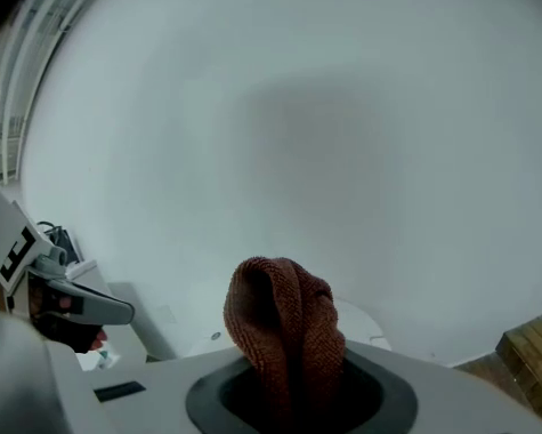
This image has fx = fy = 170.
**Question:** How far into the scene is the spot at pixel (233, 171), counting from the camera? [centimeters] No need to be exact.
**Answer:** Relative to the camera, the spot at pixel (233, 171) sits at a depth of 37 centimeters.

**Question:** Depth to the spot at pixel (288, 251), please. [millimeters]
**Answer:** In this image, the depth of the spot at pixel (288, 251) is roughly 369 millimeters.

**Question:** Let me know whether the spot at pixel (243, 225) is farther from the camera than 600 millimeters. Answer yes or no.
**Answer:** no

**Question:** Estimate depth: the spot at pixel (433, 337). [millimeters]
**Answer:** The z-distance from the camera to the spot at pixel (433, 337) is 281 millimeters.

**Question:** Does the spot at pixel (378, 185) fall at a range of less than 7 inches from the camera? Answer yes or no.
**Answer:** no

